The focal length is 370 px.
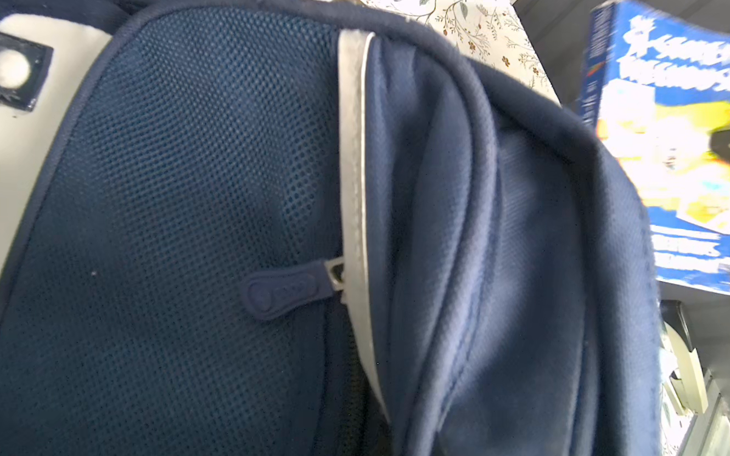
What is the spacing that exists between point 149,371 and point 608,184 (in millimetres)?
129

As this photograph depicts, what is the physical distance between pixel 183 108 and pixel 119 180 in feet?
0.10

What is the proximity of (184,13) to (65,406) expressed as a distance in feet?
0.38

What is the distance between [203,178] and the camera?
111 mm

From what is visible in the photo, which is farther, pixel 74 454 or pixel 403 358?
pixel 74 454

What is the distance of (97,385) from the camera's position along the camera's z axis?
11.7 centimetres

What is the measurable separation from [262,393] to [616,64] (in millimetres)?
319

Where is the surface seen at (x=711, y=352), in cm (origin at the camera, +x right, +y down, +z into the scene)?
(57.8, 19.5, 55.5)

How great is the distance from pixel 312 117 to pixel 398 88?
24 mm

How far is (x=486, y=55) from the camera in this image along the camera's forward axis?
0.53 m

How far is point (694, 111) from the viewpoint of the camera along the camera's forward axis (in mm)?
270

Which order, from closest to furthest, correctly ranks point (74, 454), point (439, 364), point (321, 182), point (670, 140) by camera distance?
point (439, 364) → point (321, 182) → point (74, 454) → point (670, 140)

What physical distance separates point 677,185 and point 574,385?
293 mm

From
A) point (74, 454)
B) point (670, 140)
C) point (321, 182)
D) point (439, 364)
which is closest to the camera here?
point (439, 364)

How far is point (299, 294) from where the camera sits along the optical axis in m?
0.09

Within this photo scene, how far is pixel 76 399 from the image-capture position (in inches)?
4.71

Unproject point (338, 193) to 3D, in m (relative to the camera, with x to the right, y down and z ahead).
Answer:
(-0.006, -0.008, 0.094)

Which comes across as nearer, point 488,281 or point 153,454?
point 488,281

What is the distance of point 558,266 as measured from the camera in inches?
3.19

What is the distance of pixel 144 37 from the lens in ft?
0.40

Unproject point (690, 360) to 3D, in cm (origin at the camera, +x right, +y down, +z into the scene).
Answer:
(43.8, 16.7, 45.1)

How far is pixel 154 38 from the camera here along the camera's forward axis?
0.12 metres

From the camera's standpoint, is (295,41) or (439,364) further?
(295,41)
